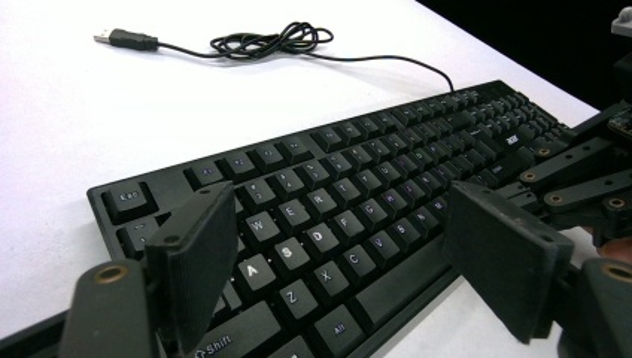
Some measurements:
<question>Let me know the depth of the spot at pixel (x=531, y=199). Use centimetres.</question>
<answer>~17.8 centimetres</answer>
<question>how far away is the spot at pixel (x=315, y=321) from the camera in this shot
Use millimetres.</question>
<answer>~136 millimetres</answer>
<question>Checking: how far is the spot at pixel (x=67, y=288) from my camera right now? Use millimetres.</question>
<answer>~131 millimetres</answer>
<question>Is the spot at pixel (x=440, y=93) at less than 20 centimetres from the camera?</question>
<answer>no</answer>
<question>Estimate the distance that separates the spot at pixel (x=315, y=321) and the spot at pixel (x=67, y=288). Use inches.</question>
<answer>~4.1 inches</answer>
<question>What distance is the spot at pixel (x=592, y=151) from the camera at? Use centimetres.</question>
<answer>~17.4 centimetres</answer>
